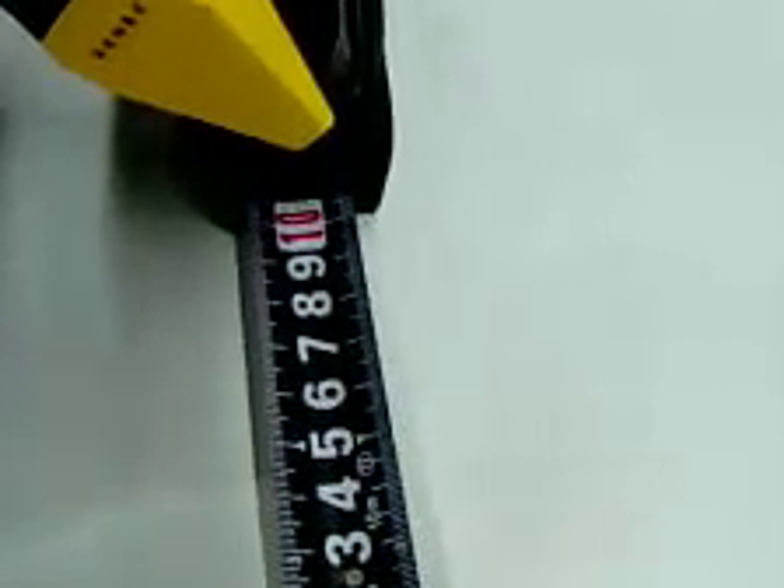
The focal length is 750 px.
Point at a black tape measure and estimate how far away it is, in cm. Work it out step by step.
Location: (334, 495)
Endpoints: (265, 471), (393, 449)
Apparent size = √((393 - 265)² + (471 - 449)²) = 130 px
Physical size ≈ 2.3 cm
Depth = focal length · physical size / apparent size = 750 · 2.3 / 130 = 13.3 cm
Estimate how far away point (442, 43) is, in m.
0.199
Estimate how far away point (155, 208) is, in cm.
17.8
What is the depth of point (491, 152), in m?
0.179
